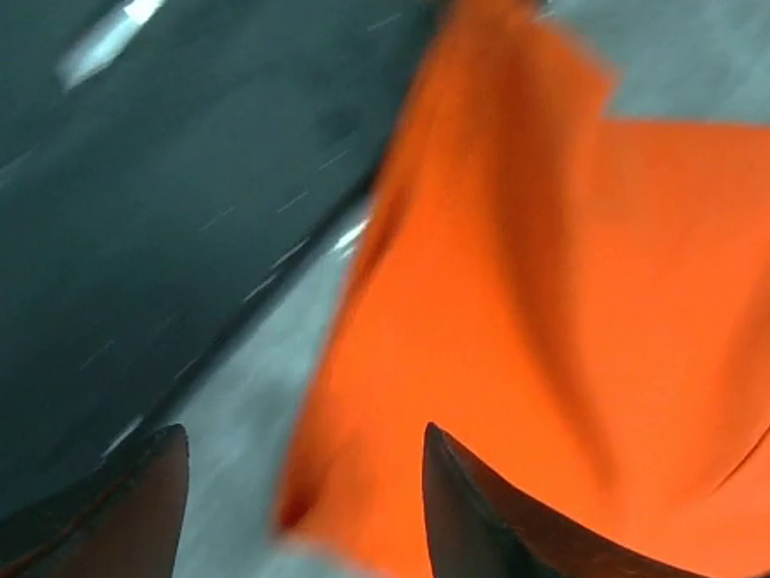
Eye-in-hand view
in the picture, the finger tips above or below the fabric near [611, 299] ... below
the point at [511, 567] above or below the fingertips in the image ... below
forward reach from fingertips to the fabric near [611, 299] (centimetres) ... 5.8
